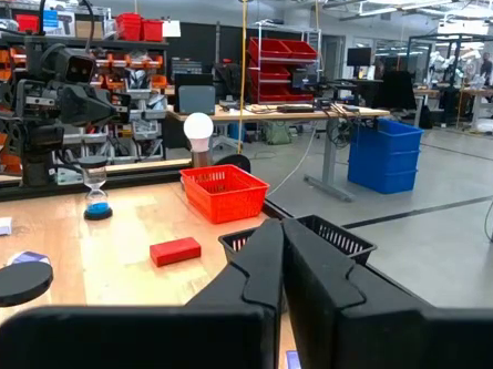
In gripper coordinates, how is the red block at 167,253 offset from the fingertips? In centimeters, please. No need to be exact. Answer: 11 centimeters to the left; 20 centimeters down; 30 centimeters forward
